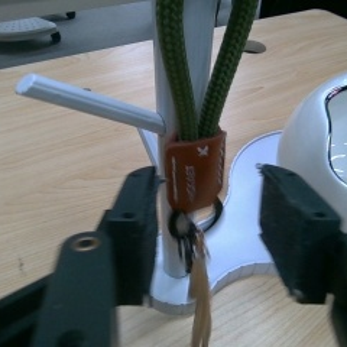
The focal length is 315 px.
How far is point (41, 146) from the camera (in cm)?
31.1
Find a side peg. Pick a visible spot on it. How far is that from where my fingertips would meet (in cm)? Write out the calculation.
Where the fingertips would meet: pixel (204, 194), depth: about 11.4 cm
Side peg: pixel (90, 101), depth: about 9.7 cm
Ahead = object depth - fingertip depth = 9.7 - 11.4 = -1.7 cm
Right of the fingertips: about -3.7 cm
Down from the fingertips: about -3.0 cm
Straight-line distance = sqrt(ahead^2 + right^2 + down^2) = sqrt((-1.7)^2 + (-3.7)^2 + (-3.0)^2) = 5.1 cm
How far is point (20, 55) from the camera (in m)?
1.780
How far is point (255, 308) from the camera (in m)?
0.211
